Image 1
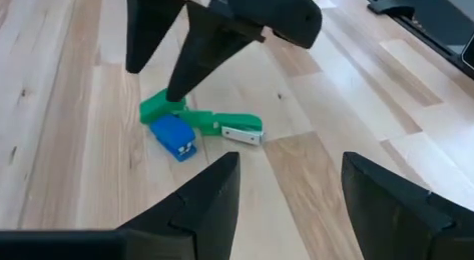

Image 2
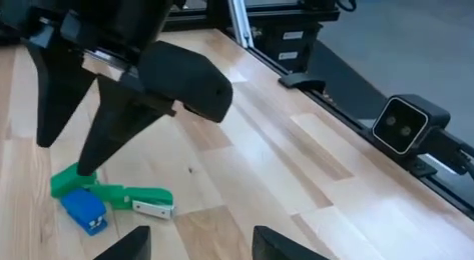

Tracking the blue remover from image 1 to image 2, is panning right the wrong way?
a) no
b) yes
b
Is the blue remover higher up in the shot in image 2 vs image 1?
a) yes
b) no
b
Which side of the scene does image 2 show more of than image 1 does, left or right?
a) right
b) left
a
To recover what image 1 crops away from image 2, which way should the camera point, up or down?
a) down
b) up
b
